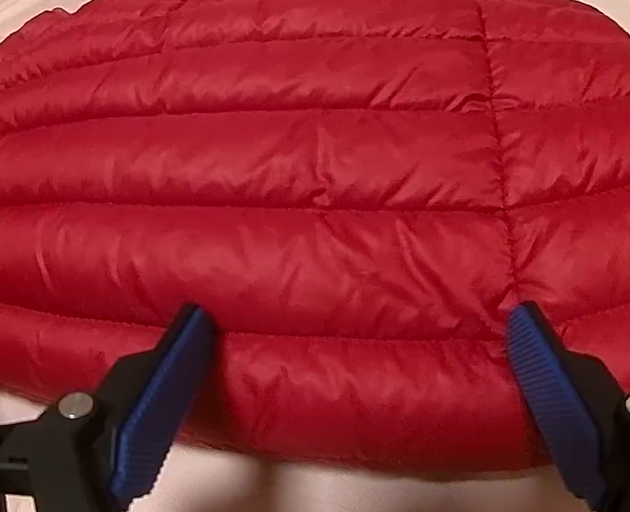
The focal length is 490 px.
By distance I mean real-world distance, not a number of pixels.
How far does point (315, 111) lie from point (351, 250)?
4.8cm

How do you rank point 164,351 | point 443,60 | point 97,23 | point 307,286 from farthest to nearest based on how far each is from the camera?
1. point 97,23
2. point 443,60
3. point 307,286
4. point 164,351

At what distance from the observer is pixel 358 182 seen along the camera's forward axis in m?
0.132

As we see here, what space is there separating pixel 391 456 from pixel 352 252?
2.20 inches

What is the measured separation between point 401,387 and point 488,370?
2.2 centimetres

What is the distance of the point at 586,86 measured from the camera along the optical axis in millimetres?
143

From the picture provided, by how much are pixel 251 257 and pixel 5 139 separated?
0.416 feet

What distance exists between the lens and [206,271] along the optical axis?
0.126 meters

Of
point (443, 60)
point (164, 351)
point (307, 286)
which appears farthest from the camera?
point (443, 60)

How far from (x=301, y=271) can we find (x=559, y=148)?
0.281ft

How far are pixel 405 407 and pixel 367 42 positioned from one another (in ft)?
0.390

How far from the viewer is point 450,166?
13.3 centimetres

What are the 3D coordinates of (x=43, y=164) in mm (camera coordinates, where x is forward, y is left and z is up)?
(149, 95, 28)

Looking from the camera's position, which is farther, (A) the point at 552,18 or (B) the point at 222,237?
(A) the point at 552,18

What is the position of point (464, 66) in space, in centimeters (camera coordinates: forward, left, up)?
(14.9, -5.0, 6.3)

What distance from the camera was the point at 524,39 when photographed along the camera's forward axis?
15.8cm

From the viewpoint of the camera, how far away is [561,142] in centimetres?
13.3

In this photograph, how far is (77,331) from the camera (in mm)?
132

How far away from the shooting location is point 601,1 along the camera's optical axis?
29.2cm

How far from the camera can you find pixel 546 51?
0.497ft

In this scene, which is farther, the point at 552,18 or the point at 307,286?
the point at 552,18

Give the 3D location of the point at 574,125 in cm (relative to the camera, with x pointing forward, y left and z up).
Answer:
(13.5, -8.2, 3.9)
